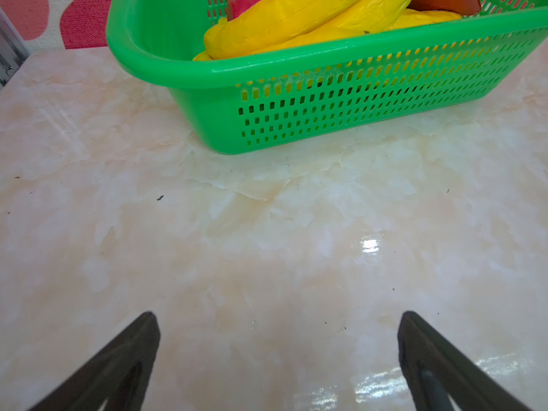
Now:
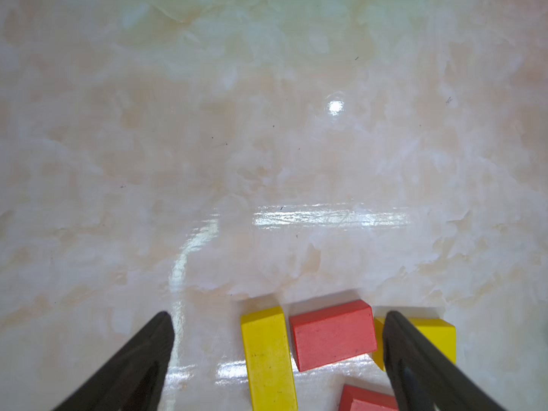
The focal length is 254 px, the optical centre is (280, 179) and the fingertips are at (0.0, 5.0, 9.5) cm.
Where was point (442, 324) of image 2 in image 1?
out of view
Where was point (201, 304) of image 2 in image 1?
out of view
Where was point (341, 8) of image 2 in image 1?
[409, 152]
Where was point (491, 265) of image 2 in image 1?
out of view
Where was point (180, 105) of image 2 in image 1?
[278, 286]
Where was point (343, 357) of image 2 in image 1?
out of view
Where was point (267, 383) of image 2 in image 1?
out of view
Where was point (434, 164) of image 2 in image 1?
out of view
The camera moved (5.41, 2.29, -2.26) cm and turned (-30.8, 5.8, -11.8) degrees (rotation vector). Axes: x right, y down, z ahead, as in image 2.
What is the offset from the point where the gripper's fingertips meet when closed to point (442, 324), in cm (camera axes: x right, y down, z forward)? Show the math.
Same point in image 1: out of view, so can't triangulate
Estimated depth ≈ 19.7 cm
Right of the camera ≈ 12.6 cm
Down from the camera ≈ 10.5 cm
From the fingertips = (right, down, depth) - fingertips = (12.6, 10.5, 19.7) - (0.0, 5.0, 9.5) = (12.6, 5.5, 10.2) cm
Between the fingers? no
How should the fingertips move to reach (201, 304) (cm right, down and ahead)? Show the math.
Same point in image 1: out of view, so can't triangulate
Estimated depth ≈ 18.2 cm
Right of the camera ≈ -5.7 cm
Down from the camera ≈ 8.4 cm
From the fingertips = (right, down, depth) - fingertips = (-5.7, 8.4, 18.2) - (0.0, 5.0, 9.5) = (-5.7, 3.4, 8.7) cm
Between the fingers? no
